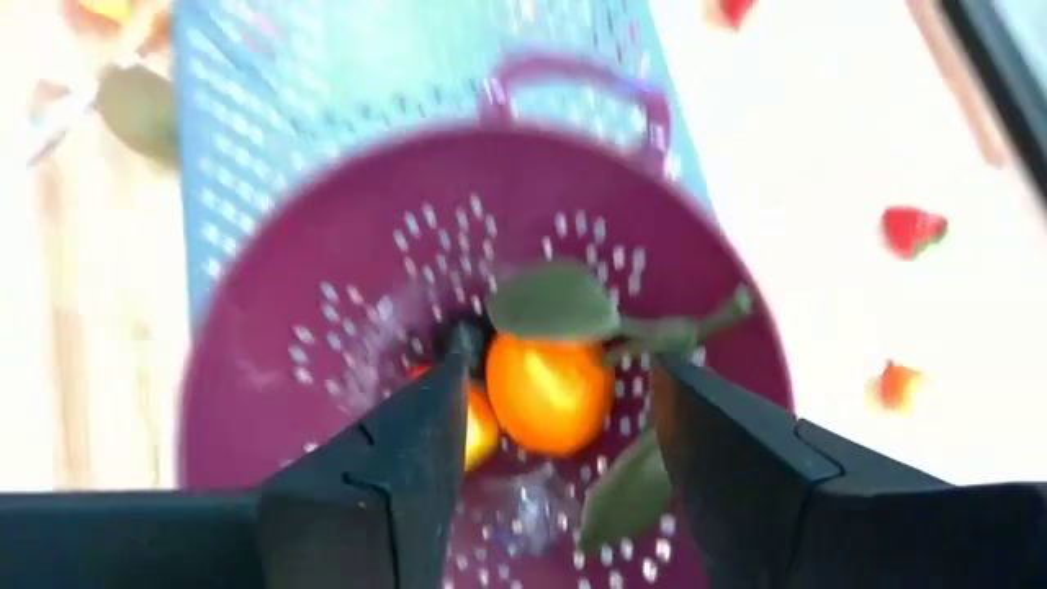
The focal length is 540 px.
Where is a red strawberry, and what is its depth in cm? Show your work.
Location: (913, 228)
Edges: (914, 206), (914, 257)
Apparent size = 257 − 206 = 51 px
True size ≈ 3.2 cm
Depth = focal length × true size ÷ apparent size = 540 × 3.2 ÷ 51 = 33.9 cm
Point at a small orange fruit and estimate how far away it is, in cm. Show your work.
Location: (550, 378)
Edges: (488, 390), (611, 404)
Apparent size = √((611 − 488)² + (404 − 390)²) = 124 px
True size ≈ 3.8 cm
Depth = focal length × true size ÷ apparent size = 540 × 3.8 ÷ 124 = 16.5 cm
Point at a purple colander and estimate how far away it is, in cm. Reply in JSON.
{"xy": [318, 344], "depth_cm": 16.7}
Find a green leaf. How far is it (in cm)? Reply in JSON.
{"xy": [550, 303], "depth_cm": 16.2}
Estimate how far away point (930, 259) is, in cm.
33.2
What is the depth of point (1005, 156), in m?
0.342
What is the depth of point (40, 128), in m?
0.390
